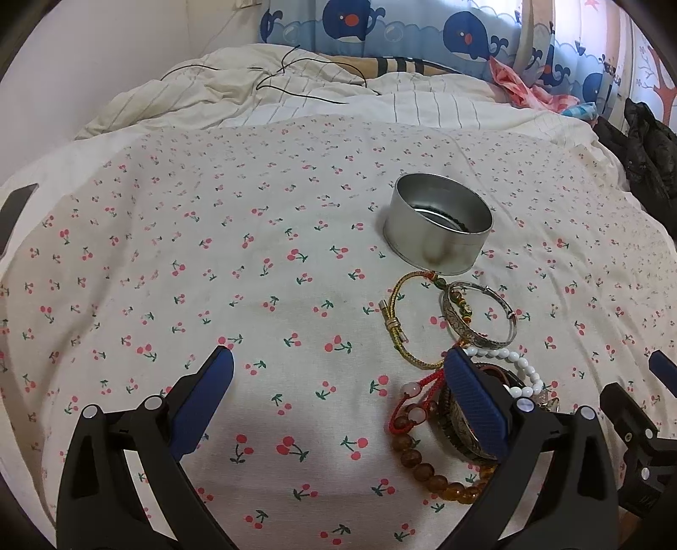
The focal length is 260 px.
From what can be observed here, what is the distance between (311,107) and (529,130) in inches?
23.23

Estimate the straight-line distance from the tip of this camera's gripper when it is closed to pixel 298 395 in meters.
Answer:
0.051

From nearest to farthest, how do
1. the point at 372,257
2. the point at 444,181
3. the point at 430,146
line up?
1. the point at 372,257
2. the point at 444,181
3. the point at 430,146

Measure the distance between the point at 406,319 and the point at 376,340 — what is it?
0.091 feet

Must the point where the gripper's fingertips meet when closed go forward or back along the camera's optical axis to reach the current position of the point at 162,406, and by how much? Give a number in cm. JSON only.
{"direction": "back", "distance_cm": 7.0}

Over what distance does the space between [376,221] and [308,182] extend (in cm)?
9.9

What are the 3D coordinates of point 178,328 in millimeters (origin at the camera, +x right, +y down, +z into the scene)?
(-128, 42, 181)

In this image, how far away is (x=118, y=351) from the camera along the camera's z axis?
0.157 metres

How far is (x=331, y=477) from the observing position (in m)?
0.110

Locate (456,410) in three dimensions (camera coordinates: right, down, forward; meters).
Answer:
(0.069, 0.078, 0.126)

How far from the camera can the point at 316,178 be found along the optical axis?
0.994ft

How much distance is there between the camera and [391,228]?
0.754 feet

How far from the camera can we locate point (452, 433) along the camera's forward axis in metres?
0.122

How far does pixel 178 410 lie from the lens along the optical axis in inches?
2.45

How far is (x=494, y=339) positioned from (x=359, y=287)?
11.5 centimetres

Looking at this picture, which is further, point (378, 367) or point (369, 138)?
point (369, 138)

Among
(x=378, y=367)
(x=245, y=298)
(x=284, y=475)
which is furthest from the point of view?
(x=245, y=298)

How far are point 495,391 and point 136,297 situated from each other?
28.1 centimetres

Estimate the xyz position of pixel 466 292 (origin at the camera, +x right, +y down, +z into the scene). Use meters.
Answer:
(0.109, 0.014, 0.201)

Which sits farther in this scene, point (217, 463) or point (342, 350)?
point (342, 350)

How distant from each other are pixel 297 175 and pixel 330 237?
0.121 meters

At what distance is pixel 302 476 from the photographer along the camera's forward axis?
0.109 meters

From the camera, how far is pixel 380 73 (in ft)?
2.360

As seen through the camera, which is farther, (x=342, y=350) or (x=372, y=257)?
(x=372, y=257)

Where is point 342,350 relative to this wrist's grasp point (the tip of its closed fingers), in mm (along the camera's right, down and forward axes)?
(4, 16, 41)

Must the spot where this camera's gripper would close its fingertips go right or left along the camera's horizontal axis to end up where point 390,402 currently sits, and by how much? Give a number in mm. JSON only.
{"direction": "right", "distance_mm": 33}

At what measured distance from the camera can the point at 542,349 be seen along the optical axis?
16.1 cm
